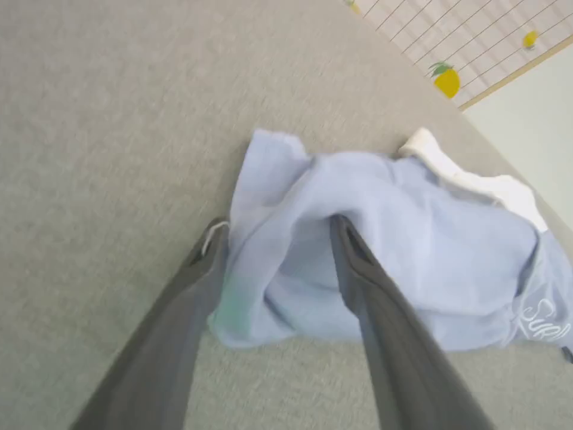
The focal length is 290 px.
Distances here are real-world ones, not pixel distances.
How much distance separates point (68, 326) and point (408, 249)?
0.158 m

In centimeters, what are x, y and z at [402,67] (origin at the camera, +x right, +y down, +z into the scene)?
(12.7, -16.2, 31.7)

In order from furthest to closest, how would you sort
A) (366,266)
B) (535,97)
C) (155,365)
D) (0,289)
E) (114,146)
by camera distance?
(535,97) → (114,146) → (0,289) → (366,266) → (155,365)

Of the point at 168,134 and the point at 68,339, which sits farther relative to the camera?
the point at 168,134

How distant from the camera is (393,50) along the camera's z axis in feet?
1.049

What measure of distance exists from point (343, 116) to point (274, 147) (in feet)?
0.286

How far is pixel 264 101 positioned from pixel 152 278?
0.434 ft

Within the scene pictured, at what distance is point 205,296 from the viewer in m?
0.081

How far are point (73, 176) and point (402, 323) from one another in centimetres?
14.7

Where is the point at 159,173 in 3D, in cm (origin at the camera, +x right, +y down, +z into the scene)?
(-6.7, -2.2, 14.8)

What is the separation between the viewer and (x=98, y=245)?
5.03 inches

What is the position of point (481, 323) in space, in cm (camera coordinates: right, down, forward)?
(12.6, 7.0, 19.4)

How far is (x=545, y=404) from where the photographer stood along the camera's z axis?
0.265 metres

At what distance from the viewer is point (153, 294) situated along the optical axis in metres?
0.134

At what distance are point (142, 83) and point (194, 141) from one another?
0.144ft

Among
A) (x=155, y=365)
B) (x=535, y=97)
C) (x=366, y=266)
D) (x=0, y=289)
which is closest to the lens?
(x=155, y=365)

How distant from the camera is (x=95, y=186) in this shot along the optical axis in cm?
13.2

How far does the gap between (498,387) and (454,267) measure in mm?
142

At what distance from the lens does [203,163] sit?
0.161 metres

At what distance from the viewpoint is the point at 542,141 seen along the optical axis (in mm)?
1037

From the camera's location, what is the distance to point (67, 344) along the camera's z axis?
11.6cm

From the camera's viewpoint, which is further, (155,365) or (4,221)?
(4,221)

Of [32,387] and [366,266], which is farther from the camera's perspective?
[32,387]
